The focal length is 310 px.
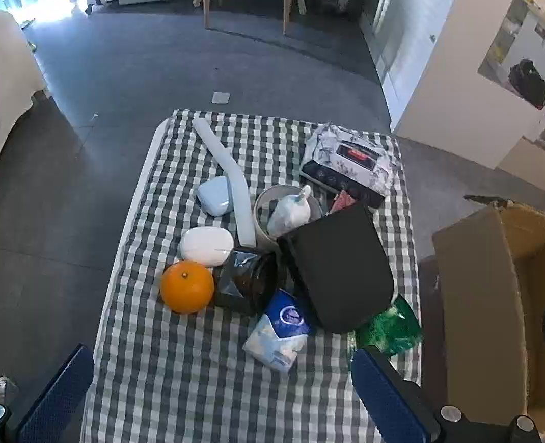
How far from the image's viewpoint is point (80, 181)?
0.972 meters

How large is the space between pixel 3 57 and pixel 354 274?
1.417 metres

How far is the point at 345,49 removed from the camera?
1.577m

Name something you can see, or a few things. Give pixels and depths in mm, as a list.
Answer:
- dark jar (247, 283): 296 mm
- black pouch (338, 265): 309 mm
- white case (207, 245): 334 mm
- green packet (389, 329): 311 mm
- orange (187, 286): 291 mm
- blue tissue pack (280, 329): 301 mm

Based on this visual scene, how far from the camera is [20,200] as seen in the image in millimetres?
904

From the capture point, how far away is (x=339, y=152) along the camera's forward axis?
15.19 inches

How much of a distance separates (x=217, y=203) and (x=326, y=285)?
16.0 cm

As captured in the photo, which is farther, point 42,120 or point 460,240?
point 42,120

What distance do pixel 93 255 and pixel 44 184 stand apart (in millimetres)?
406

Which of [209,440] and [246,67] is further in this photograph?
[246,67]

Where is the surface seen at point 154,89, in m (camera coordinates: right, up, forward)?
(-0.496, 0.598, 1.239)

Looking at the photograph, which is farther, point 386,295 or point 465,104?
point 465,104

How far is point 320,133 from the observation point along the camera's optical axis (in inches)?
15.91

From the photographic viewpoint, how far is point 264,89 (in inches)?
50.47

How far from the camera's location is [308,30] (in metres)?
1.640

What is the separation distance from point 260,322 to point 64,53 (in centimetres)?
203.7

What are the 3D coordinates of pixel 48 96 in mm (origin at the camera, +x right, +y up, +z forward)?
(-1057, 661, 1170)

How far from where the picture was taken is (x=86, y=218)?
0.905m
